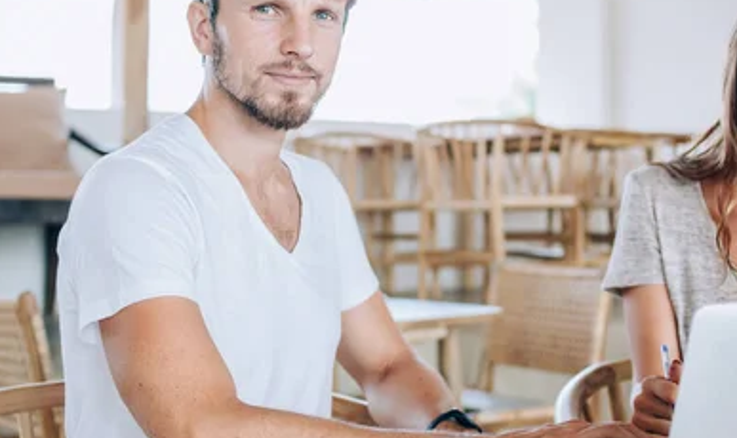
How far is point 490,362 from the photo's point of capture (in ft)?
10.4

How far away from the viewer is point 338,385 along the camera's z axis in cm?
342

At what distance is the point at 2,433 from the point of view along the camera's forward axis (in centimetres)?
298

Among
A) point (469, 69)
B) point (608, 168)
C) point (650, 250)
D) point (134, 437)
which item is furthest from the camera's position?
point (469, 69)

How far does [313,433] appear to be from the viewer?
3.21 feet

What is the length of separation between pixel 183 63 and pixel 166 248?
609cm

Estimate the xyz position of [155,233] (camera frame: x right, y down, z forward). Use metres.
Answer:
(-0.21, 0.01, 1.09)

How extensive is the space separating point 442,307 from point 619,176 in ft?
11.9

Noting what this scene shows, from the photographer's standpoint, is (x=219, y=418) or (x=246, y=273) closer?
(x=219, y=418)

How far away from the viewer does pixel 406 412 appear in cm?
137

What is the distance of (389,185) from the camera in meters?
6.06

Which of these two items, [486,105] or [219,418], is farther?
[486,105]

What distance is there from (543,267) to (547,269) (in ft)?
0.04

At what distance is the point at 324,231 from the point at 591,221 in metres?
5.92

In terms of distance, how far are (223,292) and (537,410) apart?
1924mm

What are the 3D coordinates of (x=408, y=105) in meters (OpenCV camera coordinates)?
(0.39, -1.12, 10.96)

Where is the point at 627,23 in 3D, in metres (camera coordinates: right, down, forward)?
(1.65, -1.24, 7.02)

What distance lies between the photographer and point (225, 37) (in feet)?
4.34

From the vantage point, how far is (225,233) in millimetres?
1209

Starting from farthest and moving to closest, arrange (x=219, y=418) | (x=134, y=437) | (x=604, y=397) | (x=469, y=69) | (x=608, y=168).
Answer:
(x=469, y=69) → (x=608, y=168) → (x=604, y=397) → (x=134, y=437) → (x=219, y=418)

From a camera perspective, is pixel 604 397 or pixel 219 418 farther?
pixel 604 397

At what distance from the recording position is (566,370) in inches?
111

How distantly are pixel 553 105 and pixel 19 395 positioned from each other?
21.0ft
